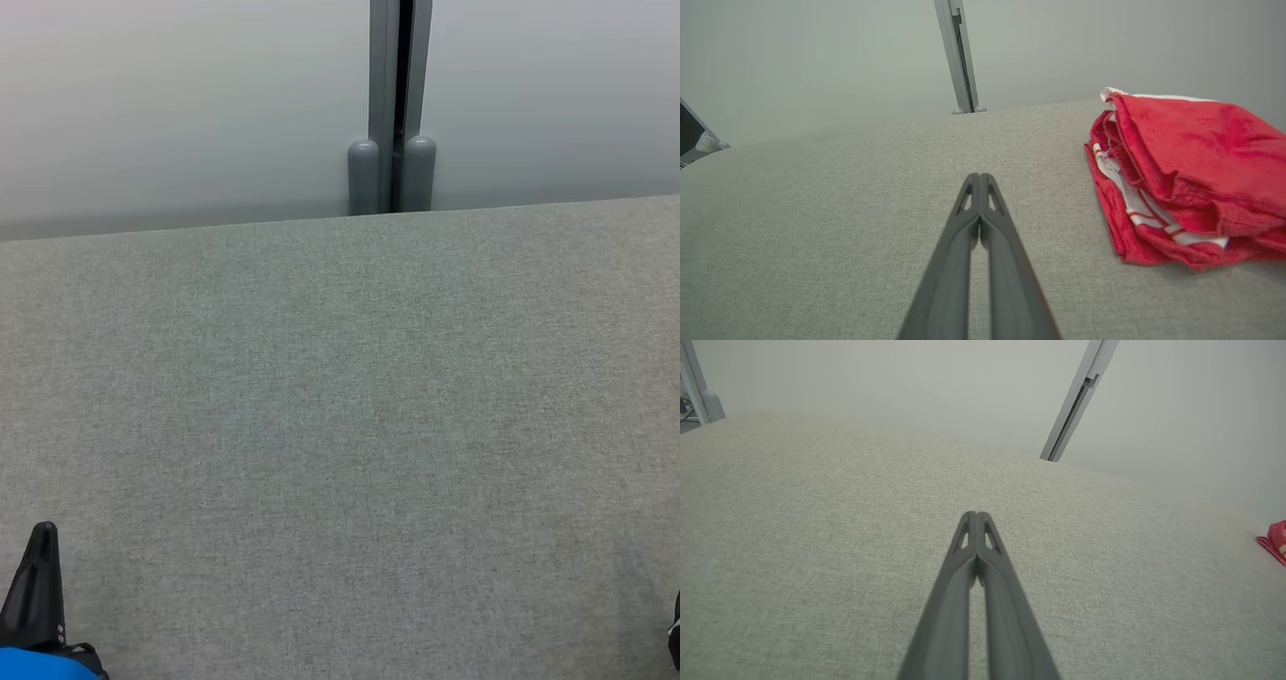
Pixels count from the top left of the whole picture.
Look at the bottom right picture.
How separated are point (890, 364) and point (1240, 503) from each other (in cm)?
125.3

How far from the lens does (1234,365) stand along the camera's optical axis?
557 millimetres

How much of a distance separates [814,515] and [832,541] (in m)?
0.038

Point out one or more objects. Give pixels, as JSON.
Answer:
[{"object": "garment", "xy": [1274, 541]}]

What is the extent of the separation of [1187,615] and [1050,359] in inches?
23.22

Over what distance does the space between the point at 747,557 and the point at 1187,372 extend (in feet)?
2.955

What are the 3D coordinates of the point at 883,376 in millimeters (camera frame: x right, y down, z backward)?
(-258, -329, -597)

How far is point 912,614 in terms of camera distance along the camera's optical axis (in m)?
0.149

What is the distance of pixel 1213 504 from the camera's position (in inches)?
17.80

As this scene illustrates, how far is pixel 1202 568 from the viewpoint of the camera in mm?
254

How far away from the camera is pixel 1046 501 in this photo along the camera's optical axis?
291 millimetres

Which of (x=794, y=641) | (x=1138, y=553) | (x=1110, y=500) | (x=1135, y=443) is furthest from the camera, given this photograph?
(x=1135, y=443)

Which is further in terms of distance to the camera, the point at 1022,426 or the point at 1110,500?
the point at 1022,426

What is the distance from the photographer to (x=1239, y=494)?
0.779m

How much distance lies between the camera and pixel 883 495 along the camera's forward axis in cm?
23.1

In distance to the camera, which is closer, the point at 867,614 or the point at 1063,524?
the point at 867,614

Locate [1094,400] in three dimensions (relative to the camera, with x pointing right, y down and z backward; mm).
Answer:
(308, -280, -631)

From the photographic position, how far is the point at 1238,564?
0.281 meters
